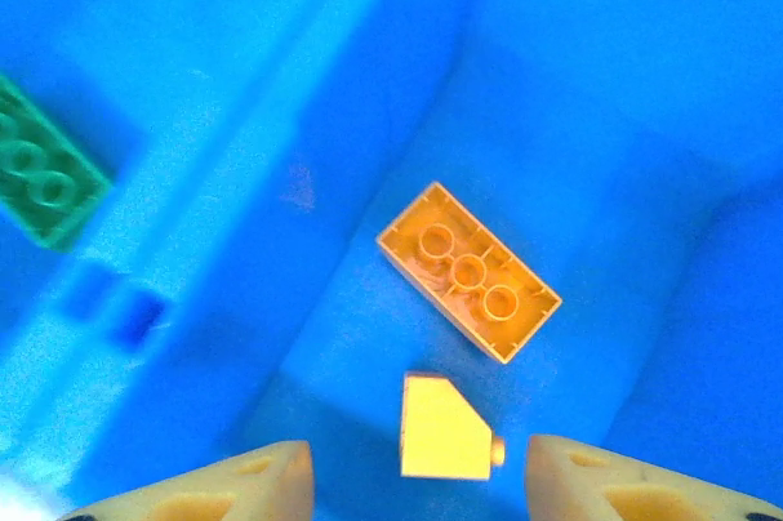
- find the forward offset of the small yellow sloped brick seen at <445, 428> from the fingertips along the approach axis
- Close to 0.057 m.
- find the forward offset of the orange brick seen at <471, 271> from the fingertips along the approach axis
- Close to 0.098 m.
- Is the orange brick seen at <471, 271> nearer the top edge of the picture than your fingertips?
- Yep.
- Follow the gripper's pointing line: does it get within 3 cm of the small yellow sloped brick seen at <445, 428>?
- nope
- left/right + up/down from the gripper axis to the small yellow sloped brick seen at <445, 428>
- Shift 0.009 m right and 0.044 m down.
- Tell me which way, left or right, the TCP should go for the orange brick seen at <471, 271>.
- The orange brick seen at <471, 271>? right.
